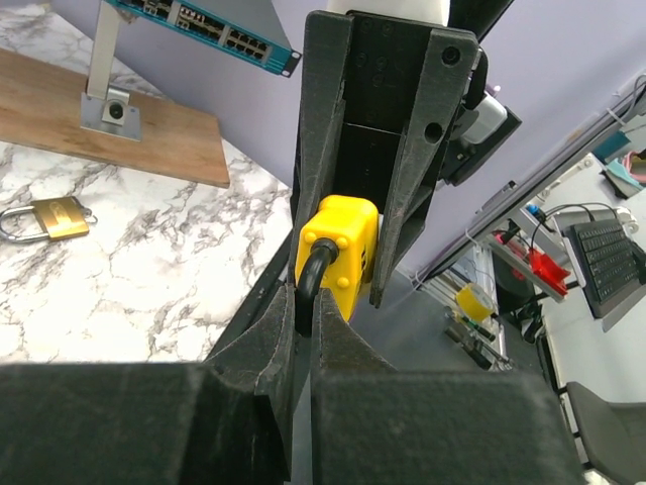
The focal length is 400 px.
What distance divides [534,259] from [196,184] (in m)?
1.21

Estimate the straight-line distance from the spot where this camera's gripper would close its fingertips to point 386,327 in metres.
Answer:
0.69

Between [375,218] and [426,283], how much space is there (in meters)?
0.83

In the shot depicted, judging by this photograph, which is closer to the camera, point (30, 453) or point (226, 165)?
point (30, 453)

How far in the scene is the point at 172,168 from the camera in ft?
2.42

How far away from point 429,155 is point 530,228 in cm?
73.1

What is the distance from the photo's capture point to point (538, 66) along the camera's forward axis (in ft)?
2.23

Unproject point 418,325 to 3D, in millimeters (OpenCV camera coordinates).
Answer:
(205, 173, 873)

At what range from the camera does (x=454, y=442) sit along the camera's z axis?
0.101 feet

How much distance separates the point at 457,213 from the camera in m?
0.87

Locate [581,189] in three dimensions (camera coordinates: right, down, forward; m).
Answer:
(2.326, -0.525, 3.553)

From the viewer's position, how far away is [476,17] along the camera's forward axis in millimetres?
237

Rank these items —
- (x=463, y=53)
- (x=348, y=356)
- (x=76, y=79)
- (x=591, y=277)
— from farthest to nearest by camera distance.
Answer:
(x=76, y=79) → (x=591, y=277) → (x=463, y=53) → (x=348, y=356)

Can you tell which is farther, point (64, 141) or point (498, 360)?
point (498, 360)

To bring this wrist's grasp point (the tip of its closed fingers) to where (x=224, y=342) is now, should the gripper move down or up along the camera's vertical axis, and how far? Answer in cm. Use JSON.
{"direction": "down", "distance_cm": 12.4}

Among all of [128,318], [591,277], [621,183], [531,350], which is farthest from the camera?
[621,183]

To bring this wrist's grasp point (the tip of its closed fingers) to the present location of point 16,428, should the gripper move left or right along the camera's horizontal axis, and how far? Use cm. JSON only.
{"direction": "left", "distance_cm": 1.8}

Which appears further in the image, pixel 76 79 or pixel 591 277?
pixel 76 79

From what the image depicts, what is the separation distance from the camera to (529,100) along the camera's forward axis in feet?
2.35

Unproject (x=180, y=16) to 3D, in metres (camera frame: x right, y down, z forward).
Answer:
(-0.187, -0.296, 0.502)

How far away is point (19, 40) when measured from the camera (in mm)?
735

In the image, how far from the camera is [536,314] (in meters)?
2.96

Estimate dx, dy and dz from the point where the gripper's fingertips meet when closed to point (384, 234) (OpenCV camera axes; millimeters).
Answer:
(32, -24, 22)

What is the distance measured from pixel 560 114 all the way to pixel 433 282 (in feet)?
1.55

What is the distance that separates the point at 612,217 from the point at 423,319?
17.66 inches

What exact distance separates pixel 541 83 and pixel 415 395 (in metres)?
0.82

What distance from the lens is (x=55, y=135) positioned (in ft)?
2.08
